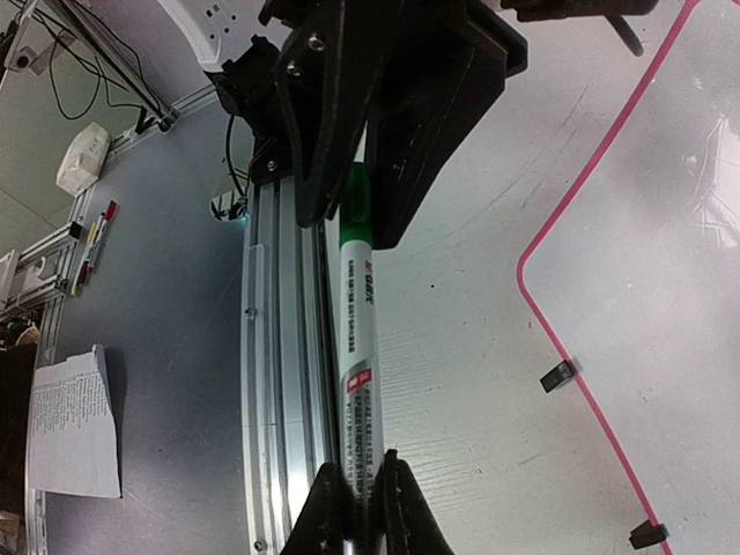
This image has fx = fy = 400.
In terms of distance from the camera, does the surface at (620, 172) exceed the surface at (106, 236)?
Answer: No
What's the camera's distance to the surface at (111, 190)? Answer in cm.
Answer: Roughly 66.6 cm
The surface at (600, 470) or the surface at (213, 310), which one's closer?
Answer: The surface at (600, 470)
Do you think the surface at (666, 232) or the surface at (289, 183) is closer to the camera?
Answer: The surface at (666, 232)
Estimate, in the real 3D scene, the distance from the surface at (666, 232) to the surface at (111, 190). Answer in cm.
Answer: Roughly 84.0 cm
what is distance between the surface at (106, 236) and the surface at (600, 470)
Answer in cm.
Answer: Roughly 77.1 cm
